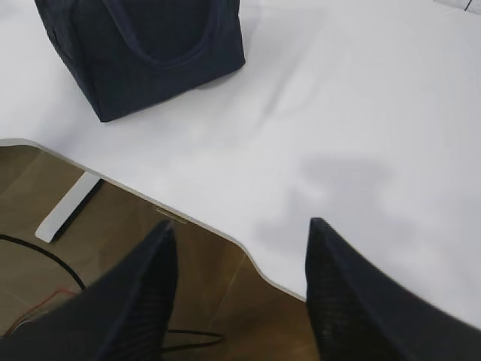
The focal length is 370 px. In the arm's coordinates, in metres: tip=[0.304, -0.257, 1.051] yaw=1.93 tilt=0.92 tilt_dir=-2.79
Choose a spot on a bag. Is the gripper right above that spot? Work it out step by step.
Bag: pixel (132, 54)
Going straight down, the gripper lands at: (230, 327)
Error right in the picture ≈ -0.116 m
Error up in the picture ≈ 0.290 m
Picture right, in the arm's axes = (cos(yaw), sin(yaw)) = (cos(1.93), sin(1.93)) = (-0.352, 0.936)
Picture up, in the arm's axes = (-sin(yaw), cos(yaw)) = (-0.936, -0.352)
Move = error right × picture right + error up × picture up = -0.116 × (-0.352, 0.936) + 0.290 × (-0.936, -0.352) = (-0.231, -0.211) m
New position = tip + move = (0.304, -0.257) + (-0.231, -0.211) = (0.073, -0.468) m
Length of the move = √((-0.231)² + (-0.211)²) = 0.313 m
Lined up (within 0.02 m)? 0.313 ≥ 0.02, so no
